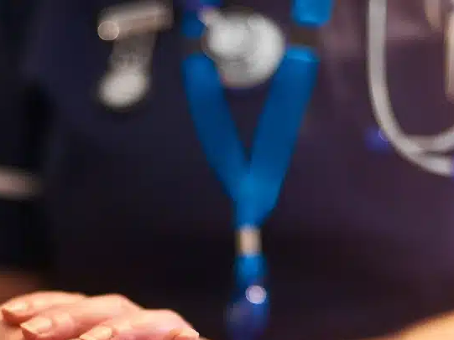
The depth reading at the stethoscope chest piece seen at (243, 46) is 84 cm.
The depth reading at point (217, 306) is 87 cm.
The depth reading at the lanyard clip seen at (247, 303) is 85 cm.
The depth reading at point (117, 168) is 85 cm.
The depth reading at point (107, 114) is 85 cm.
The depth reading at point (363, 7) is 85 cm.
